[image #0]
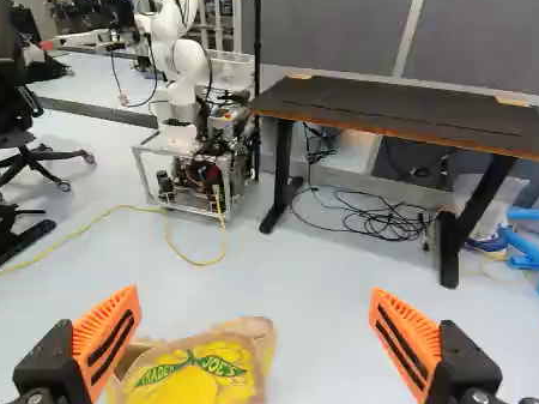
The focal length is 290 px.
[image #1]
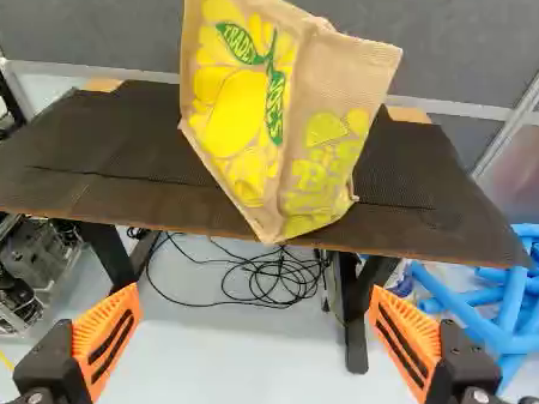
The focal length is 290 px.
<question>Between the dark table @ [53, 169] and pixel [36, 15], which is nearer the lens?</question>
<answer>the dark table @ [53, 169]</answer>
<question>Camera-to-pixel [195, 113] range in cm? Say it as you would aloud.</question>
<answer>sixty-five centimetres</answer>
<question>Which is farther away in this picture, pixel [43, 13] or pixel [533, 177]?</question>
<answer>pixel [533, 177]</answer>
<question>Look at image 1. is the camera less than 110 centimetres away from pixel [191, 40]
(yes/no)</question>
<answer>yes</answer>
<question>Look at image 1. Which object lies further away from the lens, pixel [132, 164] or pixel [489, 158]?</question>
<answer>pixel [489, 158]</answer>
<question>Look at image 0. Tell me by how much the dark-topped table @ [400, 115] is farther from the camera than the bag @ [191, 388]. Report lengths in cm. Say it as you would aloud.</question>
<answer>thirty-seven centimetres</answer>
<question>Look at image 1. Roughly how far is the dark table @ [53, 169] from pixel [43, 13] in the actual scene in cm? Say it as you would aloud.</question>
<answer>seventy-two centimetres</answer>
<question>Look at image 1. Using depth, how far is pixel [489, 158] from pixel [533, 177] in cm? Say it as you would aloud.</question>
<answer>twenty-two centimetres</answer>
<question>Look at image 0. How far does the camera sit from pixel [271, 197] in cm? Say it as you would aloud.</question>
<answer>one hundred seventy-seven centimetres</answer>
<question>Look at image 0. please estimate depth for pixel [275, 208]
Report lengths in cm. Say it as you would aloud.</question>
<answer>one hundred sixty centimetres</answer>
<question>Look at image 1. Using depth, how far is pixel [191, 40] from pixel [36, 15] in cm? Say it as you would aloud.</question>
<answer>seventy-nine centimetres</answer>
